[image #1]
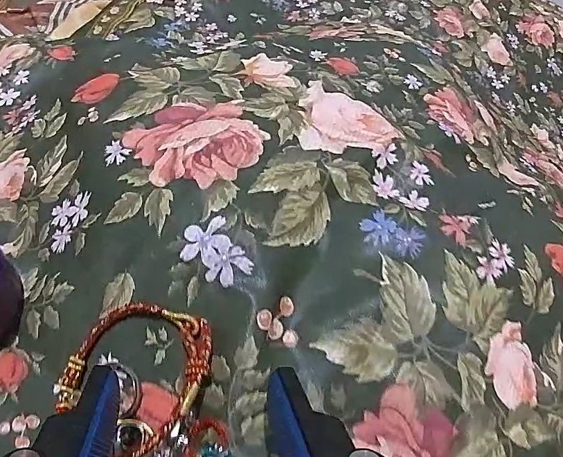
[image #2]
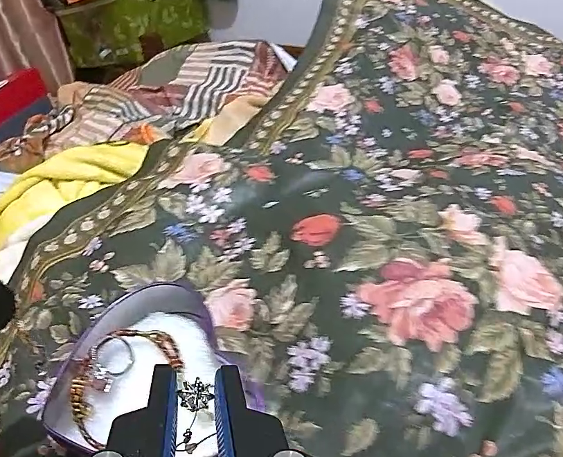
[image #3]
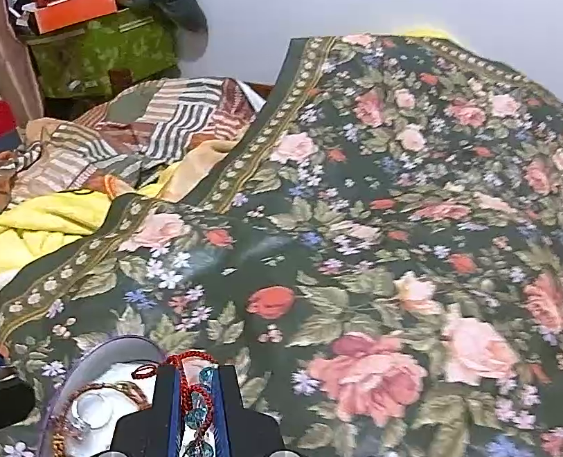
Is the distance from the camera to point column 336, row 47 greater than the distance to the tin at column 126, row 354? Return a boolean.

true

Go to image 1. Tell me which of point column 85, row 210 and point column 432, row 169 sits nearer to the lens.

point column 85, row 210

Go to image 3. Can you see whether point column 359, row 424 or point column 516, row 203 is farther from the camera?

point column 516, row 203

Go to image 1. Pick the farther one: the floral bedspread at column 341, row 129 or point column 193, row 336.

the floral bedspread at column 341, row 129

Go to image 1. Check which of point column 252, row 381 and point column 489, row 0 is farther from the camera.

point column 489, row 0

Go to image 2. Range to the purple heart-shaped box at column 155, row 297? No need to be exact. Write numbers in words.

twenty-two centimetres

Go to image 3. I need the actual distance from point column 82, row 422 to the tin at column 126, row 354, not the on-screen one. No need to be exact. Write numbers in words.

five centimetres

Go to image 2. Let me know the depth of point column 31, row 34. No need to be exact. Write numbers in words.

one hundred forty-two centimetres

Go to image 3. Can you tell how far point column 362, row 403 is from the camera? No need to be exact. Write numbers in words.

twenty-one centimetres

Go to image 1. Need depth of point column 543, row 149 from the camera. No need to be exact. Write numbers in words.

forty-two centimetres

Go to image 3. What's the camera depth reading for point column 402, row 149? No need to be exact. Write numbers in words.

fifty-seven centimetres

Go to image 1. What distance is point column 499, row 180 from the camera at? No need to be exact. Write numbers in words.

twenty-two centimetres

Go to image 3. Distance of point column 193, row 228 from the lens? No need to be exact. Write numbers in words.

thirty-four centimetres

